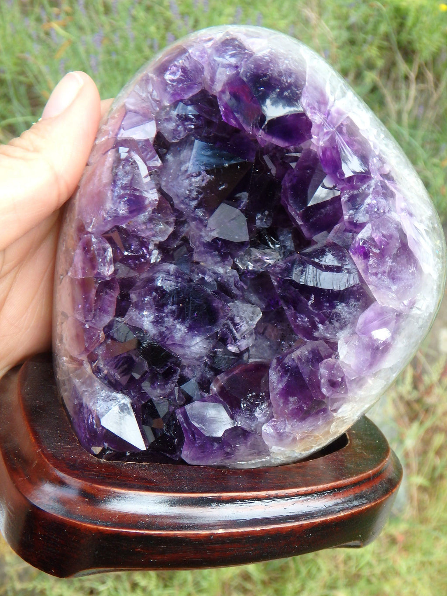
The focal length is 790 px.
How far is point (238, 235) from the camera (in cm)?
22.6
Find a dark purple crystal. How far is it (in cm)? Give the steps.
Pixel: (232, 260)
Edges: (190, 460), (280, 37)
Apparent size = sqrt((280 - 190)^2 + (460 - 37)^2) = 432 px
True size ≈ 12.5 cm
Distance = focal length * true size / apparent size = 790 * 12.5 / 432 = 22.9 cm
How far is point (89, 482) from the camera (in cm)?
22.2
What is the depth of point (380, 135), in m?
0.228
